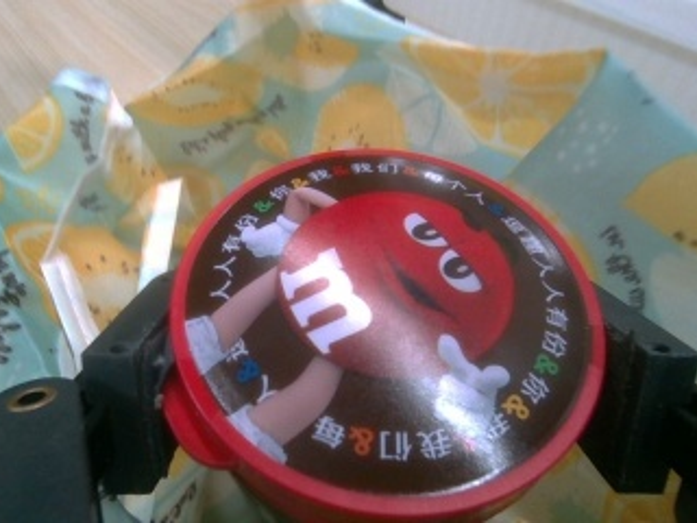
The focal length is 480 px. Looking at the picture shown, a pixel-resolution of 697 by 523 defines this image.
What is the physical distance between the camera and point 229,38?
0.497 feet

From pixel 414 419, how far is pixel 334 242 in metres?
0.032

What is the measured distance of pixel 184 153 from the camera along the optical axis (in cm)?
17.6

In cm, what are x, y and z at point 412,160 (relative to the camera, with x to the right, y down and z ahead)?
(1.3, -2.0, 9.4)

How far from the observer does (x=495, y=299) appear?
7.8 cm

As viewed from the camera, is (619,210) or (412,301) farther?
(619,210)

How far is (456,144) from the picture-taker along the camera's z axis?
0.446 ft

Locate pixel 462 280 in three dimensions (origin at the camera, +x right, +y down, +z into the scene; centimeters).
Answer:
(1.9, 0.3, 7.9)

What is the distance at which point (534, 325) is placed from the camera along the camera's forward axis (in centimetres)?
7.5

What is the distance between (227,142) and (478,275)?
0.418 ft

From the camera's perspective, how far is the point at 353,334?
0.235 feet

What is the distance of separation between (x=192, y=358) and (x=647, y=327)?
0.240 feet

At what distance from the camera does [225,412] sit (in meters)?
0.064

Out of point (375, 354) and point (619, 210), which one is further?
point (619, 210)

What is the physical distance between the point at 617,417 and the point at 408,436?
37mm

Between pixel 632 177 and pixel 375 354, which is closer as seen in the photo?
pixel 375 354

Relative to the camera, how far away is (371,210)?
0.086 metres
